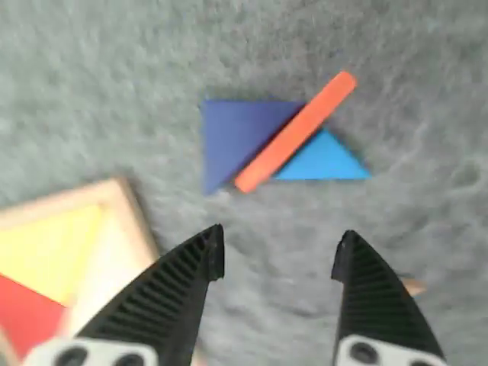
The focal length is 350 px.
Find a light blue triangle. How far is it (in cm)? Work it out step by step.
Location: (323, 159)
Edge pixels: (322, 130), (322, 179)
Size in the image = 179 - 130 = 49 px
True size: about 2.4 cm
Depth = focal length * true size / size in the image = 350 * 2.4 / 49 = 17.1 cm
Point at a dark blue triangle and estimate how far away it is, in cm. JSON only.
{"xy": [228, 137], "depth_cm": 17.1}
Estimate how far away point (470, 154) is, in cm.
16.3
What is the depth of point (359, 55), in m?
0.16
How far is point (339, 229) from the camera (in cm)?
18.4
